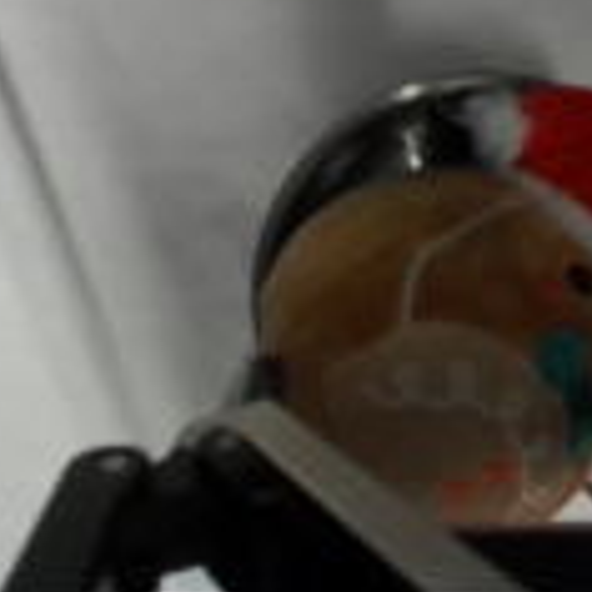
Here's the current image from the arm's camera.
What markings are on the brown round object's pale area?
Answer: white curly lines and red stars
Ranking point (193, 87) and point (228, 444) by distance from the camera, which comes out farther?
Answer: Point (193, 87)
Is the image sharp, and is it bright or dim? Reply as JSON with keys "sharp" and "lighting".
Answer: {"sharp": false, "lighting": "dim"}
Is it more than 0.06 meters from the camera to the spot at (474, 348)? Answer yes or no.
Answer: Yes
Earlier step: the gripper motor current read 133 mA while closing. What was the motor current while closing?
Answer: The motor current was 133 mA while closing.
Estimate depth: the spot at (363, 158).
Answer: ~0.160 meters
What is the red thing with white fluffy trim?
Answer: a Santa-style hat
